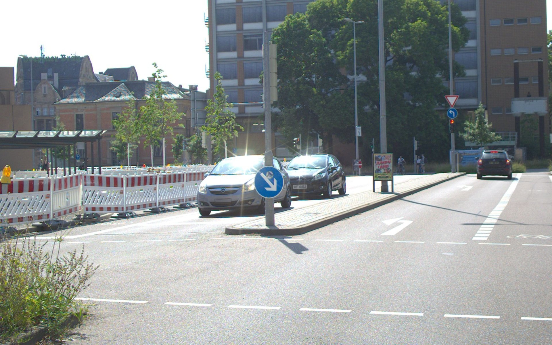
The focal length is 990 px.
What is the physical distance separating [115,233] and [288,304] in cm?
1083

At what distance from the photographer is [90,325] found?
855cm

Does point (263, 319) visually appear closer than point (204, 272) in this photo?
Yes

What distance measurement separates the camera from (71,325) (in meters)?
8.01

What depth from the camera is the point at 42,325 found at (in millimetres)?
8015

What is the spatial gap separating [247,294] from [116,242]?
24.7ft

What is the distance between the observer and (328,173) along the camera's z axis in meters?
31.4

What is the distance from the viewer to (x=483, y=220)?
21167mm

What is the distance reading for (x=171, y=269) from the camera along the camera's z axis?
12.9 metres

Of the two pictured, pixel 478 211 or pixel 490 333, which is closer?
pixel 490 333

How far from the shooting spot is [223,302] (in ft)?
33.0

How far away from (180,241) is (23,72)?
48441 mm

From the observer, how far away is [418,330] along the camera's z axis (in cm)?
841

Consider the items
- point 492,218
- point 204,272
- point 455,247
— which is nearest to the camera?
point 204,272

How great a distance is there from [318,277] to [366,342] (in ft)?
13.6

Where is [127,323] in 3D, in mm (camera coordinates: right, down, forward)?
(-1312, 1368, 8803)

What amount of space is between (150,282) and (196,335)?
3.52m

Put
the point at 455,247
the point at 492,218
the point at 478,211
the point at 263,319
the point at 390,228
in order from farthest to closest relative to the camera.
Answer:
the point at 478,211 → the point at 492,218 → the point at 390,228 → the point at 455,247 → the point at 263,319

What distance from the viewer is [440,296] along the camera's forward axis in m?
10.5

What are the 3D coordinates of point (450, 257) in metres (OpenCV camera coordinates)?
(2.56, 1.27, 14.28)

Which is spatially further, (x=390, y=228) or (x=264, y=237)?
(x=390, y=228)

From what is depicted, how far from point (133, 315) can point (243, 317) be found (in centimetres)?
103

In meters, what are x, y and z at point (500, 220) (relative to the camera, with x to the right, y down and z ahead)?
(4.87, 1.11, 21.15)
